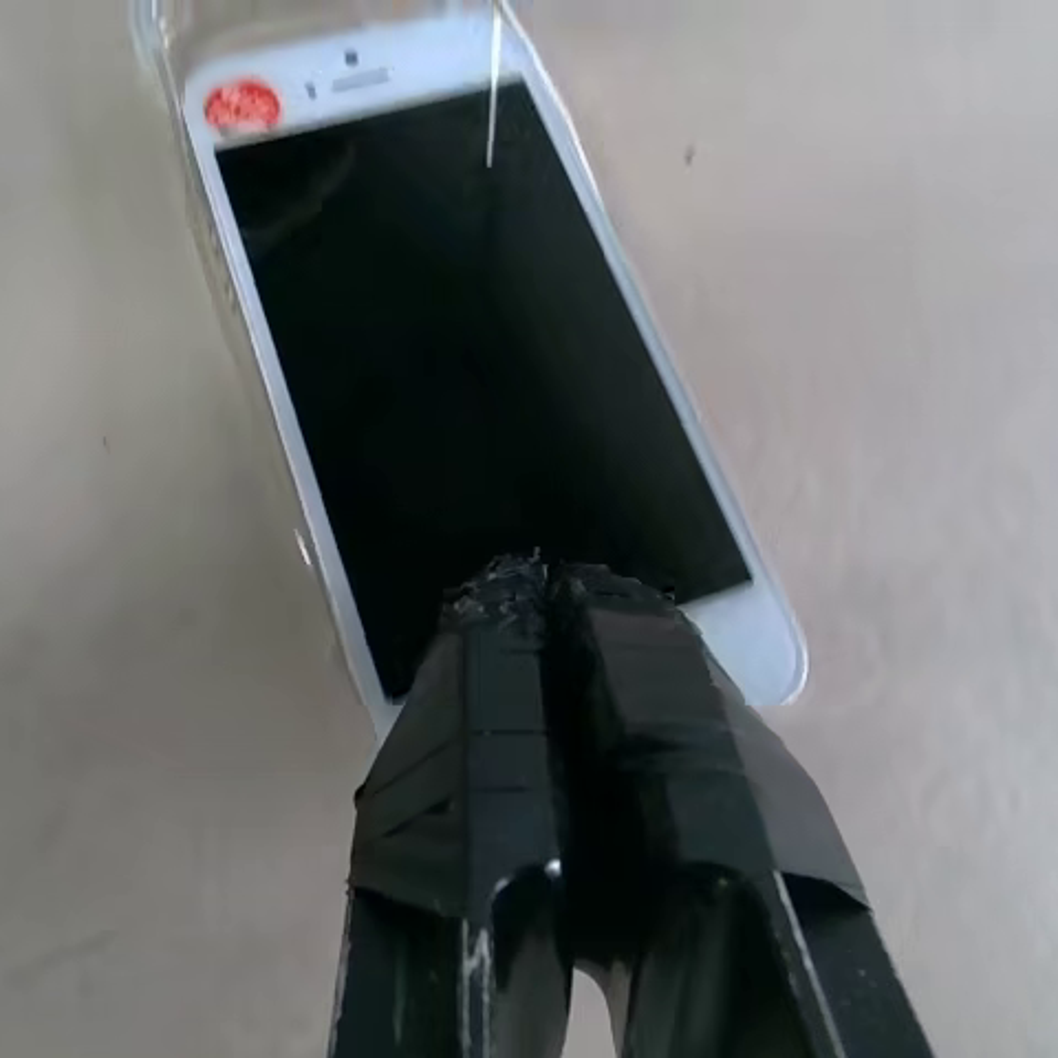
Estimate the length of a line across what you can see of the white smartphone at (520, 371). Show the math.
Actual size ≈ 5.9 cm
Edges: (288, 462), (652, 320)
Size in pixels = √((652 − 288)² + (462 − 320)²) = 391 px
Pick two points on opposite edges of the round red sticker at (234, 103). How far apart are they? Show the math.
Actual size ≈ 1.2 cm
Edges: (206, 103), (278, 103)
Size in pixels = 278 − 206 = 72 px
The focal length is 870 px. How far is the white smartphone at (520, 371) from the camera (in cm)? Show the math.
Distance from the camera = focal length × actual size / size in pixels = 870 × 5.9 / 391 = 13.1 cm
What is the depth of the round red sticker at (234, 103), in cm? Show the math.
Distance from the camera = focal length × actual size / size in pixels = 870 × 1.2 / 72 = 14.5 cm
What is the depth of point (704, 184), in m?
0.144
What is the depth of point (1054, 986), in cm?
11.5
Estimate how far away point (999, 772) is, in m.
0.122
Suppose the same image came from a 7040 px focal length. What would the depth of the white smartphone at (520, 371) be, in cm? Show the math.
Distance from the camera = focal length × actual size / size in pixels = 7040 × 5.9 / 391 = 106.2 cm
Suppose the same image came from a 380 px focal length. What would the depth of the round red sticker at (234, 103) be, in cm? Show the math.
Distance from the camera = focal length × actual size / size in pixels = 380 × 1.2 / 72 = 6.3 cm
